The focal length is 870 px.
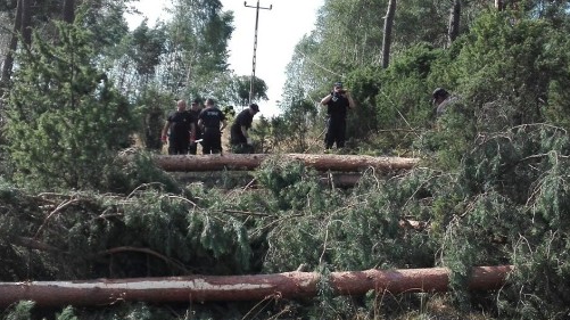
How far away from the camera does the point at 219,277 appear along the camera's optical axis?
6.93 meters

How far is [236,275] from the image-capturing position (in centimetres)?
720

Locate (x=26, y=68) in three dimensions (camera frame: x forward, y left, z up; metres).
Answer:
(8.31, 2.48, 0.87)

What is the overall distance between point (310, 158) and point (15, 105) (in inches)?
149

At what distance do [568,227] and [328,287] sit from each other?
192cm

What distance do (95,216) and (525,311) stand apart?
3.48 metres

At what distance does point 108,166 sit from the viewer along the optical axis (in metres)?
8.05

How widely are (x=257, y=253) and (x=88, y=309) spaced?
5.14 feet

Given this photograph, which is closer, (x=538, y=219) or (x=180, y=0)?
(x=538, y=219)

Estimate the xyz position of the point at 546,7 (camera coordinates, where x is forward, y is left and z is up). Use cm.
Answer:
(2401, -715, 417)

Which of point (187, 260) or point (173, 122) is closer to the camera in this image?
point (187, 260)

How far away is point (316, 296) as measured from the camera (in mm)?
6873

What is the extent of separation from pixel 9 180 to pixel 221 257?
7.62 ft

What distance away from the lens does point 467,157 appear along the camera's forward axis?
25.0ft

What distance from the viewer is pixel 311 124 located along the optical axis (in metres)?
15.0

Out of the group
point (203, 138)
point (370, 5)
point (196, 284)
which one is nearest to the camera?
point (196, 284)

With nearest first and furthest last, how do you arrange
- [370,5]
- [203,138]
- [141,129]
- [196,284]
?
[196,284] < [141,129] < [203,138] < [370,5]

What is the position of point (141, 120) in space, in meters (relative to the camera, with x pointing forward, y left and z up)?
(8.74, 1.44, 0.40)

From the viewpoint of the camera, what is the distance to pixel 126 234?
7.28 meters

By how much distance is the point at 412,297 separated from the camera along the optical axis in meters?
6.99

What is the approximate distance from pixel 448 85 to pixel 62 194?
6182 mm

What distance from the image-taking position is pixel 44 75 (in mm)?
8233

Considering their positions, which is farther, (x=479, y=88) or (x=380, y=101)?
(x=380, y=101)
